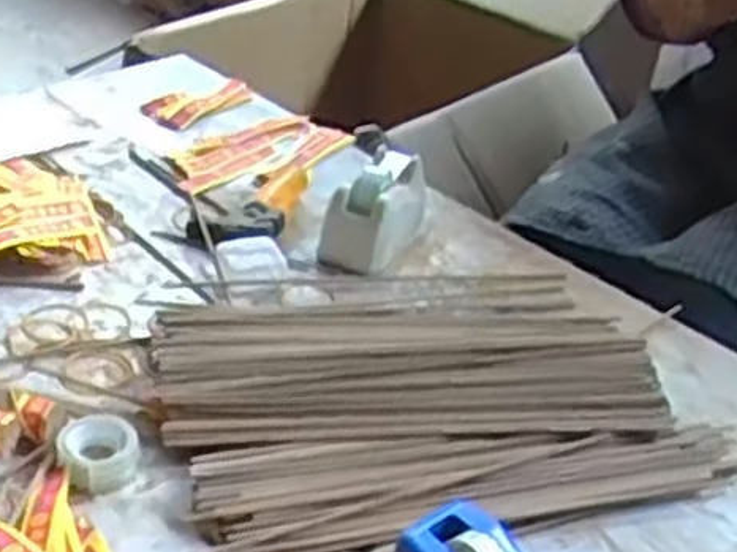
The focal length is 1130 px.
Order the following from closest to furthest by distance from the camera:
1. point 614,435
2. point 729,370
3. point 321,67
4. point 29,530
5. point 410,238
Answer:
point 29,530
point 614,435
point 729,370
point 410,238
point 321,67

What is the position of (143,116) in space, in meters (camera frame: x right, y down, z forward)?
(-0.205, -0.146, 1.030)

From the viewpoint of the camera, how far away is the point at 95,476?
0.626 meters

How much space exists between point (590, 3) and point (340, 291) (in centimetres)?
62.4

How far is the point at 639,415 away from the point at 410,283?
204 mm

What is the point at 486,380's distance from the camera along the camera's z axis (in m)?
0.738

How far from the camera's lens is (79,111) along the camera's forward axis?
1034 mm

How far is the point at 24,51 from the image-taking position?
6.907 ft

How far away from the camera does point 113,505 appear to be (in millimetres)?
616

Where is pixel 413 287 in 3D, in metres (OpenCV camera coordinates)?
(0.033, 0.008, 0.841)

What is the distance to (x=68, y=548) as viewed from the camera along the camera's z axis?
57.3cm

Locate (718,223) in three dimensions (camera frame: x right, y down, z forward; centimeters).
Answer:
(28.4, -4.2, 94.6)

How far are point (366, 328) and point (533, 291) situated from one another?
15.5 cm

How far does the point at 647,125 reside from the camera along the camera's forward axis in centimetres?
109.3

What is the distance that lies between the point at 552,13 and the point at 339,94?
0.313 m

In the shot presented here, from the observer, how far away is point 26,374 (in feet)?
2.292

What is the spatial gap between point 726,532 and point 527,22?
882 millimetres

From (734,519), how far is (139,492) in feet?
1.138

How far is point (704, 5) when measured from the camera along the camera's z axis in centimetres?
98.2

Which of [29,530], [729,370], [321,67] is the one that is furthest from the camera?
[321,67]

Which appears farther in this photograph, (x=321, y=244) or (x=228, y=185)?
(x=228, y=185)

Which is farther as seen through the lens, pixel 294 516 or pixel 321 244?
pixel 321 244

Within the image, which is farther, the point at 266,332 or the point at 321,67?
the point at 321,67
